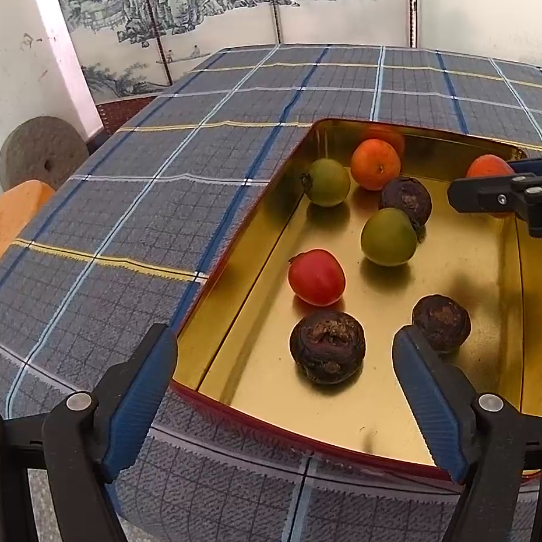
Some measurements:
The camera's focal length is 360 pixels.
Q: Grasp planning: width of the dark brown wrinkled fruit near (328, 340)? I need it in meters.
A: Close to 0.037 m.
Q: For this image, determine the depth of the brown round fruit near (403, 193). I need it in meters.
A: Roughly 0.239 m from the viewpoint.
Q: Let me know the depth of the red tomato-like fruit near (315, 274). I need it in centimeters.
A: The camera is 20.0 cm from the red tomato-like fruit near (315, 274).
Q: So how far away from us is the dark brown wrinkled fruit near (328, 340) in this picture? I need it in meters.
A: Looks like 0.170 m.
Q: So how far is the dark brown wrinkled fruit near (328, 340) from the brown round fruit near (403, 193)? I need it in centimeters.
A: Best guess: 12.3 cm.
